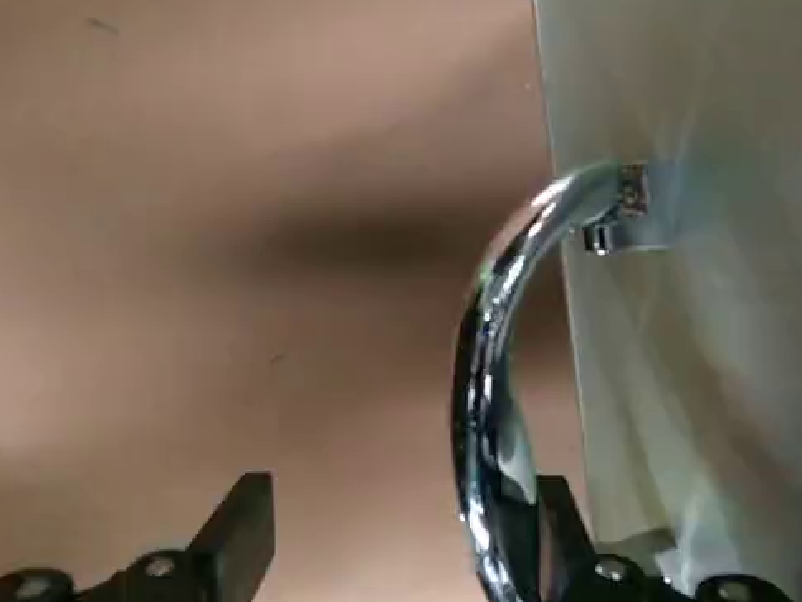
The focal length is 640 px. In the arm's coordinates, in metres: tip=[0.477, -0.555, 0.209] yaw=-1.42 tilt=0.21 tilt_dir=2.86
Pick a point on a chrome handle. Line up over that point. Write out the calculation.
Chrome handle: at (589, 199)
Going straight down, the gripper lands at: (464, 266)
Gap right in the image: about 0.042 m
Gap up in the image: about 0.070 m
Image right, in the arm's axes = (cos(yaw), sin(yaw)) = (cos(-1.42), sin(-1.42)) = (0.150, -0.989)
Image up, in the arm's axes = (-sin(yaw), cos(yaw)) = (0.989, 0.150)
Move = gap right * image right + gap up * image up = 0.042 * (0.150, -0.989) + 0.070 * (0.989, 0.150) = (0.076, -0.031) m
Target = tip + move = (0.477, -0.555) + (0.076, -0.031) = (0.553, -0.586) m
Distance to move = sqrt(0.076^2 + (-0.031)^2) = 0.082 m
Lined up to begin with (within 0.02 m)? 0.082 >= 0.02, so no
